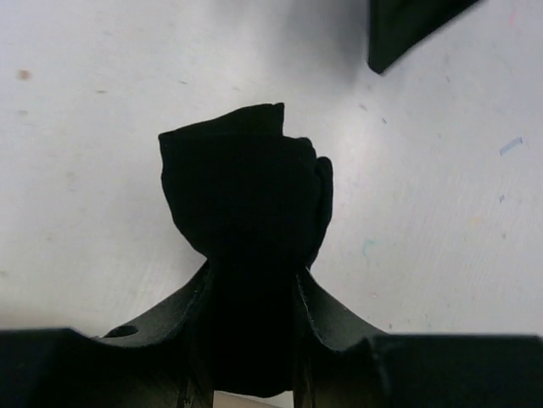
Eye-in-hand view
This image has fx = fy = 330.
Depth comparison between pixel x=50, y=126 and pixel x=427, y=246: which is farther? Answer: It's pixel x=427, y=246.
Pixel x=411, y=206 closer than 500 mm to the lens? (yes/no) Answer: Yes
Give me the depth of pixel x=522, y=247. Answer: 283 mm or so.
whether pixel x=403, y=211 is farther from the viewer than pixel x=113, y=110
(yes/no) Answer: Yes
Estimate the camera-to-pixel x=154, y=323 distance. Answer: Its depth is about 76 mm.
